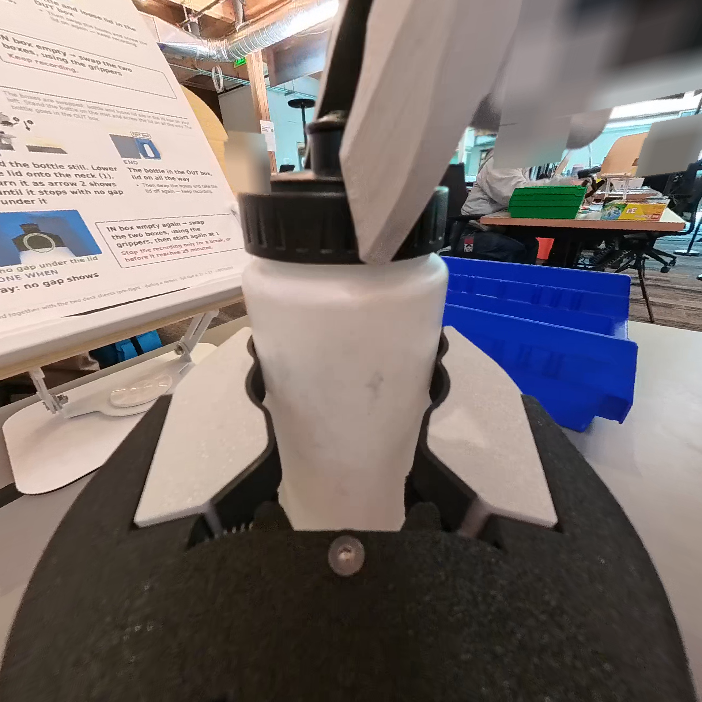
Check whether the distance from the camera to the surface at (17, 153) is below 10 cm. no
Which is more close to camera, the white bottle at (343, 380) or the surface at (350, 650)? the surface at (350, 650)
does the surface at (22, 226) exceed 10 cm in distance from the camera yes
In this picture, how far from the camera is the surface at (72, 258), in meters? about 0.215 m
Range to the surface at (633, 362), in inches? about 8.6 in
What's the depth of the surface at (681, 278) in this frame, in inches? about 107.6 in
